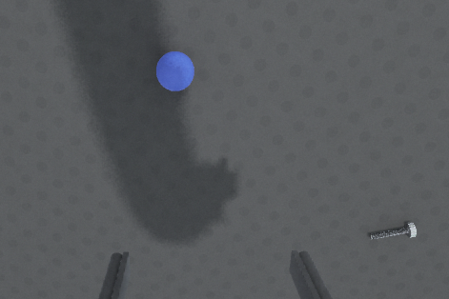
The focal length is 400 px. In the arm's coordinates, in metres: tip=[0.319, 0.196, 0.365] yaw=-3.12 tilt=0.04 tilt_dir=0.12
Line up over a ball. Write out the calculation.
Ball: pixel (174, 70)
Spot straight below the gripper: (204, 105)
Error right in the image: about -0.031 m
Error up in the image: about 0.043 m
Image right, in the arm's axes = (cos(yaw), sin(yaw)) = (cos(-3.12), sin(-3.12)) = (-1.000, -0.022)
Image up, in the arm's axes = (-sin(yaw), cos(yaw)) = (0.022, -1.000)
Move = error right * image right + error up * image up = -0.031 * (-1.000, -0.022) + 0.043 * (0.022, -1.000) = (0.032, -0.042) m
Goal = tip + move = (0.319, 0.196) + (0.032, -0.042) = (0.351, 0.154) m
Length of the move = sqrt(0.032^2 + (-0.042)^2) = 0.053 m
Lined up before moving (within 0.02 m)? 0.053 >= 0.02, so no
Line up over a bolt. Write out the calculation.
Bolt: pixel (406, 229)
Spot straight below the gripper: (204, 105)
Error right in the image: about 0.255 m
Error up in the image: about -0.151 m
Image right, in the arm's axes = (cos(yaw), sin(yaw)) = (cos(-3.12), sin(-3.12)) = (-1.000, -0.022)
Image up, in the arm's axes = (-sin(yaw), cos(yaw)) = (0.022, -1.000)
Move = error right * image right + error up * image up = 0.255 * (-1.000, -0.022) + (-0.151) * (0.022, -1.000) = (-0.258, 0.145) m
Goal = tip + move = (0.319, 0.196) + (-0.258, 0.145) = (0.061, 0.341) m
Length of the move = sqrt((-0.258)^2 + 0.145^2) = 0.296 m
Lined up before moving (within 0.02 m)? 0.296 >= 0.02, so no
